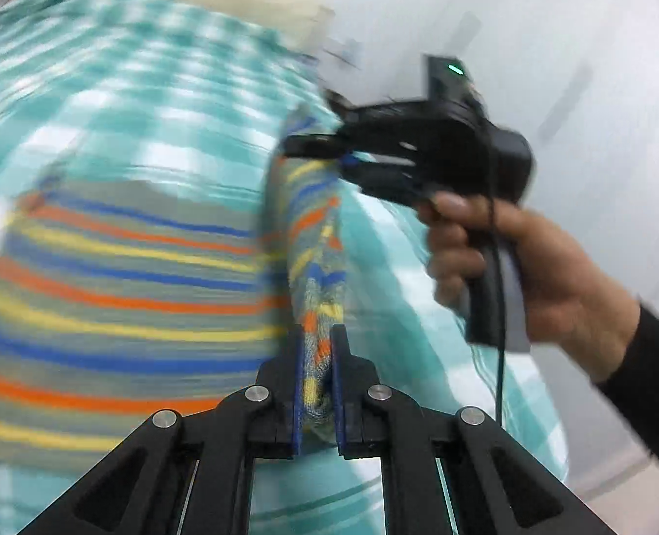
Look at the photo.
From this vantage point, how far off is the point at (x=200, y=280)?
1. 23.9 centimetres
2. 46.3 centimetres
1. 23.9 centimetres
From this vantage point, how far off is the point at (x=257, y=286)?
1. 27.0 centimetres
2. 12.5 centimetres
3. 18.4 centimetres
1. 27.0 centimetres
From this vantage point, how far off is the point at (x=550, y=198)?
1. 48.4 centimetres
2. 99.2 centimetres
2. 99.2 centimetres
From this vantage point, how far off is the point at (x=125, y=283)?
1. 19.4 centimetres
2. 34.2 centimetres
1. 19.4 centimetres
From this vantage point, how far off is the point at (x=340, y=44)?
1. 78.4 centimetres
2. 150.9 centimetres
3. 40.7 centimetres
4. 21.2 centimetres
2. 150.9 centimetres
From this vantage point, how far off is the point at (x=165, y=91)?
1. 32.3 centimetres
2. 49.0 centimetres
2. 49.0 centimetres
